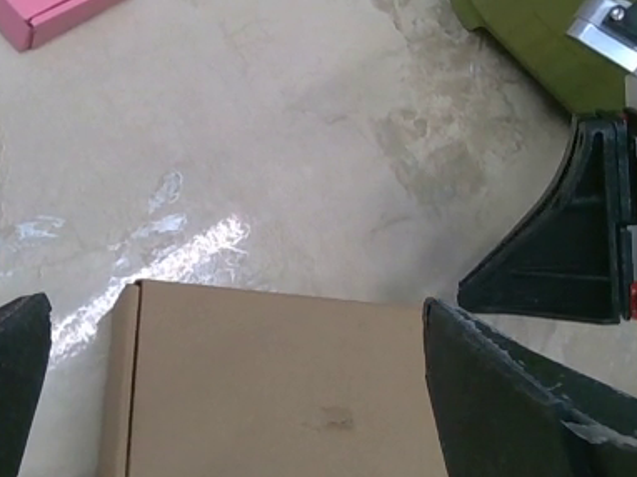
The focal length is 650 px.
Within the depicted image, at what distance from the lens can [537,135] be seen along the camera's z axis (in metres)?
0.528

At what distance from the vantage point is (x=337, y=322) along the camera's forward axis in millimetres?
337

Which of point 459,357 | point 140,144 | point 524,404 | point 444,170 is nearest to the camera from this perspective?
point 524,404

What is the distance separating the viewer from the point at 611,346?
0.491m

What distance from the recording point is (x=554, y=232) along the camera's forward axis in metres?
0.336

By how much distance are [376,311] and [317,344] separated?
0.135 ft

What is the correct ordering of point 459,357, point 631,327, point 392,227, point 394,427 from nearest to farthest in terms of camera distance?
point 459,357, point 394,427, point 392,227, point 631,327

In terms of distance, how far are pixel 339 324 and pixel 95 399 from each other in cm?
12.8

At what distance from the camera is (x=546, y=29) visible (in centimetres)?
48.1

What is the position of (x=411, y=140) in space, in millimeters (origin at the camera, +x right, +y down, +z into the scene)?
(65, -70, 468)

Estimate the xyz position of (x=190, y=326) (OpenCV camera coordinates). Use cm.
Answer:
(-6.0, 4.1, 30.1)

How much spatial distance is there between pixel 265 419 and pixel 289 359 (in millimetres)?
31

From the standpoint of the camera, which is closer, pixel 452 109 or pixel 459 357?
pixel 459 357

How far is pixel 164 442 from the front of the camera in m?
0.279

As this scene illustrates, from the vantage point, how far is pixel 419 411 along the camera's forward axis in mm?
342

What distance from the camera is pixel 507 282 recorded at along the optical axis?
0.355 m

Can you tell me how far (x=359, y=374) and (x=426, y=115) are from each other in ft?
0.738

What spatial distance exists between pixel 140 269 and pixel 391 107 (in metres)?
0.220

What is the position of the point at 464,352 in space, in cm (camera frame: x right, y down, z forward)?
(2.6, 2.0, 12.0)

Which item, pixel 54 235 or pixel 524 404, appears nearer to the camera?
pixel 524 404

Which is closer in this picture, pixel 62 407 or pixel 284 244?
pixel 62 407

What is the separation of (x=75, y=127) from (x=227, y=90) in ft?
0.332

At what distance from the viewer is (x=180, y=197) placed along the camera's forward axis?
14.83 inches
